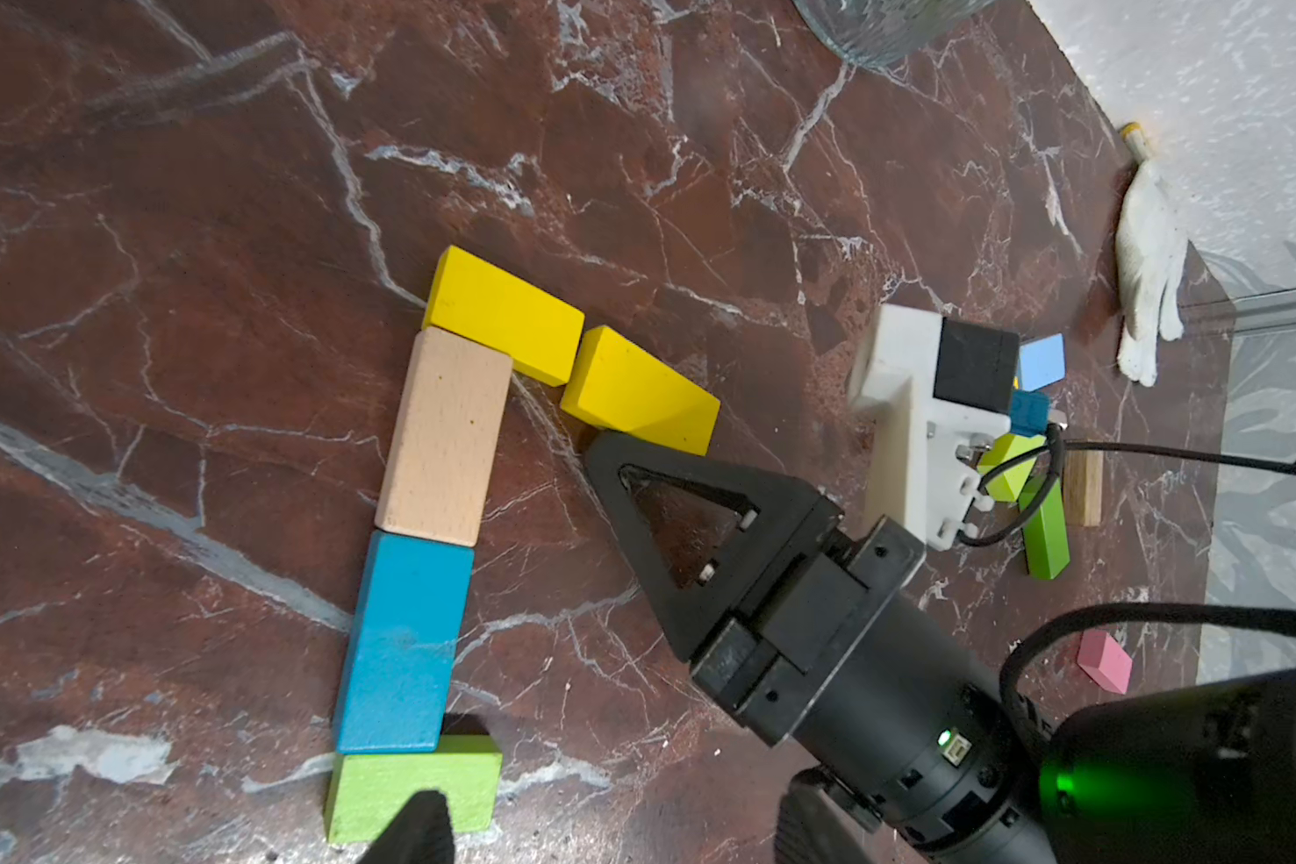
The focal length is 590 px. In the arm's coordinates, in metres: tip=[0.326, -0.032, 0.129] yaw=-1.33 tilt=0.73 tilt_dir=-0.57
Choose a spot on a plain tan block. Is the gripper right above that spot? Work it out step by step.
Plain tan block: at (445, 438)
Spot straight below the gripper: (434, 665)
Offset right in the image ≈ 0.003 m
Offset up in the image ≈ 0.065 m
Image right, in the arm's axes = (cos(yaw), sin(yaw)) = (cos(-1.33), sin(-1.33)) = (0.238, -0.971)
Image up, in the arm's axes = (-sin(yaw), cos(yaw)) = (0.971, 0.238)
Move = offset right × image right + offset up × image up = 0.003 × (0.238, -0.971) + 0.065 × (0.971, 0.238) = (0.064, 0.013) m
Goal = tip + move = (0.326, -0.032) + (0.064, 0.013) = (0.390, -0.019) m
Length of the move = √(0.064² + 0.013²) = 0.065 m
Lined up (within 0.02 m)? 0.065 ≥ 0.02, so no
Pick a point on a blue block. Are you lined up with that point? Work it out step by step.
Blue block: at (404, 639)
Spot straight below the gripper: (434, 665)
Offset right in the image ≈ -0.009 m
Offset up in the image ≈ 0.008 m
Image right, in the arm's axes = (cos(yaw), sin(yaw)) = (cos(-1.33), sin(-1.33)) = (0.238, -0.971)
Image up, in the arm's axes = (-sin(yaw), cos(yaw)) = (0.971, 0.238)
Move = offset right × image right + offset up × image up = -0.009 × (0.238, -0.971) + 0.008 × (0.971, 0.238) = (0.006, 0.011) m
Goal = tip + move = (0.326, -0.032) + (0.006, 0.011) = (0.332, -0.021) m
Length of the move = √(0.006² + 0.011²) = 0.013 m
Lined up (within 0.02 m)? 0.013 < 0.02, so yes
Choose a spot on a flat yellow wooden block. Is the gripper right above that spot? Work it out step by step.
Flat yellow wooden block: at (638, 387)
Spot straight below the gripper: (434, 665)
Offset right in the image ≈ 0.075 m
Offset up in the image ≈ 0.086 m
Image right, in the arm's axes = (cos(yaw), sin(yaw)) = (cos(-1.33), sin(-1.33)) = (0.238, -0.971)
Image up, in the arm's axes = (-sin(yaw), cos(yaw)) = (0.971, 0.238)
Move = offset right × image right + offset up × image up = 0.075 × (0.238, -0.971) + 0.086 × (0.971, 0.238) = (0.101, -0.052) m
Goal = tip + move = (0.326, -0.032) + (0.101, -0.052) = (0.427, -0.084) m
Length of the move = √(0.101² + (-0.052)²) = 0.114 m
Lined up (within 0.02 m)? 0.114 ≥ 0.02, so no
